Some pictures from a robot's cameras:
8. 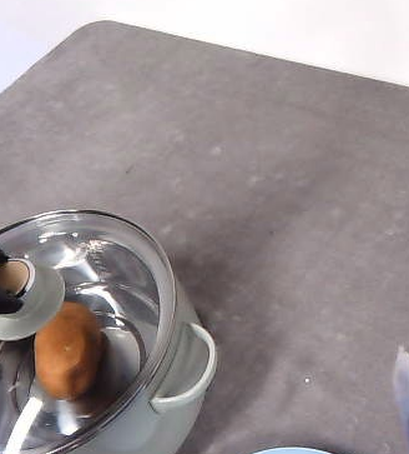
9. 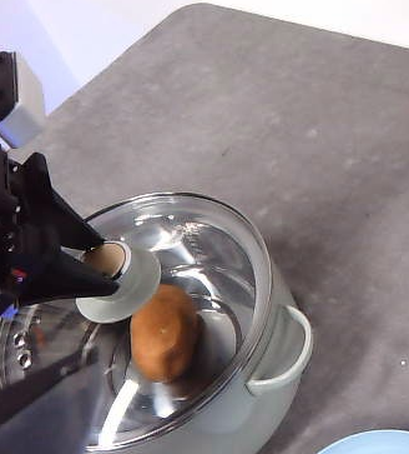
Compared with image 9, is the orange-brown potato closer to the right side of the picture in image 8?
no

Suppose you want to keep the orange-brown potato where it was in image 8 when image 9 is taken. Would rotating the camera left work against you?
yes

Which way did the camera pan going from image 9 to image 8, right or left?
right

